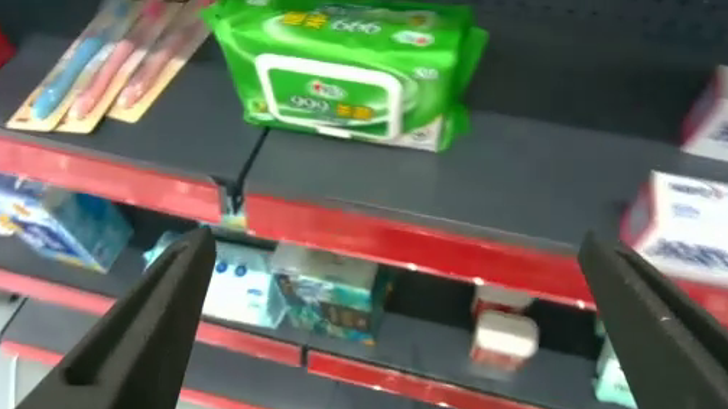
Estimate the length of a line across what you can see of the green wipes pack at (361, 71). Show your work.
Actual size ≈ 19.1 cm
Endpoints: (226, 62), (470, 79)
Size in pixels = √((470 − 226)² + (79 − 62)²) = 245 px
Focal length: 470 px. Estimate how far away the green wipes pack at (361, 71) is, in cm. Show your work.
Distance = focal length × actual size / size in pixels = 470 × 19.1 / 245 = 36.6 cm
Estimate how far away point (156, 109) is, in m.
0.439
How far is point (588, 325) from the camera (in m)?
0.765
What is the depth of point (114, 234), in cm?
79.2
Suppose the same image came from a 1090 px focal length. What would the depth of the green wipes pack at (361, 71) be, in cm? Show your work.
Distance = focal length × actual size / size in pixels = 1090 × 19.1 / 245 = 85.0 cm
